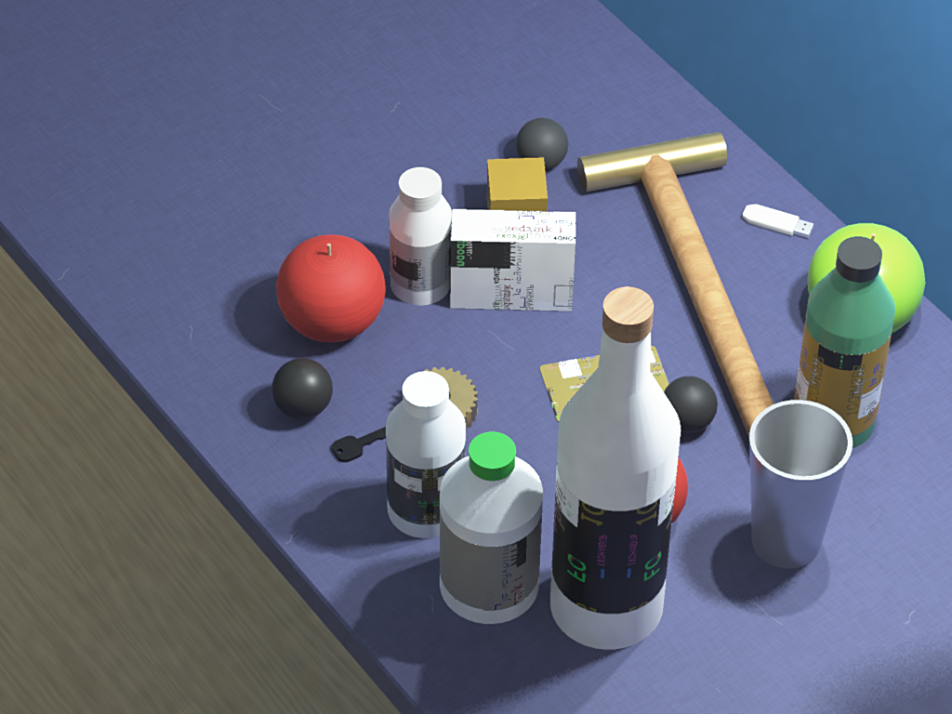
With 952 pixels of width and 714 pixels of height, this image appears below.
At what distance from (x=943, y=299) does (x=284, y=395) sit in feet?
2.681

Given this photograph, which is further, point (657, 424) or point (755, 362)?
point (755, 362)

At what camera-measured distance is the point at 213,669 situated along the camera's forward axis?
3059 millimetres

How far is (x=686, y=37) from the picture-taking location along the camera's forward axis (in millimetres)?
2879

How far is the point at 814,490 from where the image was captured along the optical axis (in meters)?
1.985

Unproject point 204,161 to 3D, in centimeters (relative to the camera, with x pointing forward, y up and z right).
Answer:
(230.7, 14.8, -20.6)

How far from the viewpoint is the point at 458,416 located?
79.59 inches

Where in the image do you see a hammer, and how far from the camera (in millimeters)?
(688, 247), 2221 millimeters

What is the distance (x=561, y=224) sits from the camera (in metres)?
2.167

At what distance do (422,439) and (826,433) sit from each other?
26.9 centimetres

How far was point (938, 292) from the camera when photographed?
106.94 inches

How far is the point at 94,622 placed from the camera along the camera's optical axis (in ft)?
10.156

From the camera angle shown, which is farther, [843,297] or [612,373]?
[843,297]

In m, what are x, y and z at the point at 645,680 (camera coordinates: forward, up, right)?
(2.002, -0.213, 0.112)

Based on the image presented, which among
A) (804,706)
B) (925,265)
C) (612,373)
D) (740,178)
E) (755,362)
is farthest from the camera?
(925,265)

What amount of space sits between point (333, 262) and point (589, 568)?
327 mm

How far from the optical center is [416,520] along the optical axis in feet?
6.765

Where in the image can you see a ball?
(302, 389)

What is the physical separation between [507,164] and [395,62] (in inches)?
6.99
